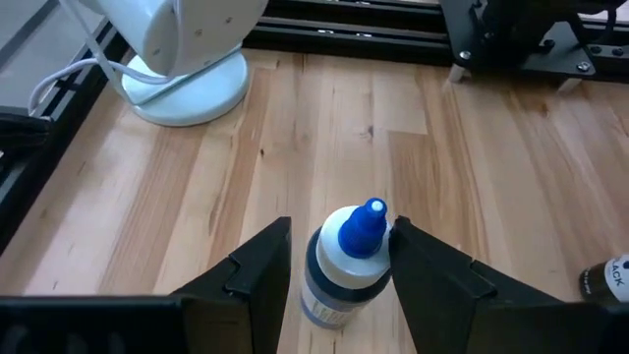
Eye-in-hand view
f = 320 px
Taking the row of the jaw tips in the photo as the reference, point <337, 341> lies below it.
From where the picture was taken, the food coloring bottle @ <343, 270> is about 10.8 cm away.
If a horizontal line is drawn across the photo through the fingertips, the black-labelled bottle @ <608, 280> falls below it.
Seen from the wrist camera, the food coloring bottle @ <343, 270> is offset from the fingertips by 0.1 cm left.
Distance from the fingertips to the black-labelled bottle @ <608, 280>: 17.9 cm.
